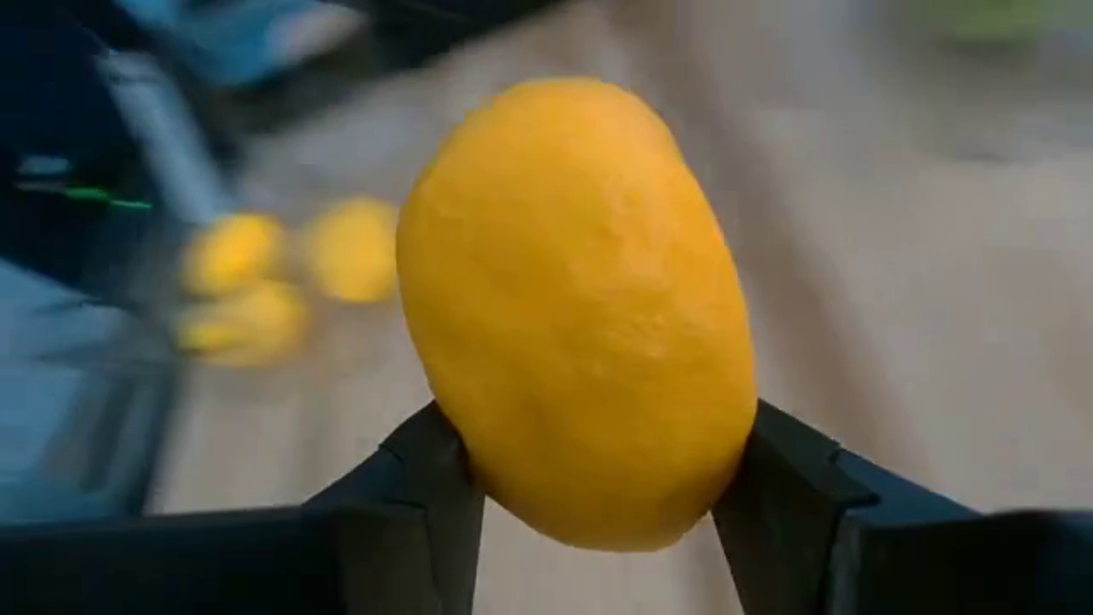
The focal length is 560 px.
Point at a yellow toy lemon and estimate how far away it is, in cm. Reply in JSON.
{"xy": [571, 287], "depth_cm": 7.3}
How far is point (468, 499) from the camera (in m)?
0.081
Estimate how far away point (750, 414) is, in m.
0.083
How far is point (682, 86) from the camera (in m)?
0.332
